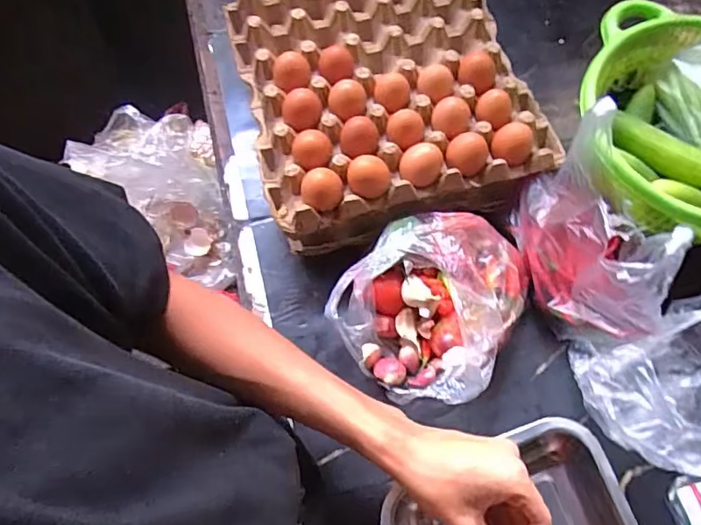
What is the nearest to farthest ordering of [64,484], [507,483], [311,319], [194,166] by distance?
[64,484], [507,483], [311,319], [194,166]

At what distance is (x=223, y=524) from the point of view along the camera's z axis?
300mm

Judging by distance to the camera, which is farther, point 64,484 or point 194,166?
point 194,166

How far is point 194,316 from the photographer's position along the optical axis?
1.307ft

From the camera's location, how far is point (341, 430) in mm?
389

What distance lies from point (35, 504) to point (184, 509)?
8.9 cm

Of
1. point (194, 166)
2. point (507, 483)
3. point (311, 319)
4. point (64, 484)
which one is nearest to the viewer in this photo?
point (64, 484)

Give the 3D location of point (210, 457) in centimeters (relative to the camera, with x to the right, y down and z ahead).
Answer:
(-8.2, 11.4, 31.7)

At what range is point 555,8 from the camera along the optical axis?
0.672m

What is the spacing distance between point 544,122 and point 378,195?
207 millimetres

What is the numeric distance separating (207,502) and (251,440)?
0.074m

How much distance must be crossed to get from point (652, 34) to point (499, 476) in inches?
18.48

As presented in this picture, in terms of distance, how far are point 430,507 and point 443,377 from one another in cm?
13.7

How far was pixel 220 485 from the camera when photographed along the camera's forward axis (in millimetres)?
311

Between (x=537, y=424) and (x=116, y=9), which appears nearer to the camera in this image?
(x=537, y=424)

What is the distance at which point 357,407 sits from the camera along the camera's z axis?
1.297 ft

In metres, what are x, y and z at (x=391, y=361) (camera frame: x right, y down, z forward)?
(0.041, 0.096, 0.508)

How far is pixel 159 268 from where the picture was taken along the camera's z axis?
402 mm

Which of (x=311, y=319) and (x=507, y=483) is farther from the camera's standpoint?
(x=311, y=319)

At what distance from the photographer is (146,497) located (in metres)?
0.256

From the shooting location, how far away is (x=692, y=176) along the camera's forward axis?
460 mm

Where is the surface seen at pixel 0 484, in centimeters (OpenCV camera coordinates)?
(-12.2, 7.7, 19.3)

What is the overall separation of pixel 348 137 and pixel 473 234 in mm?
163
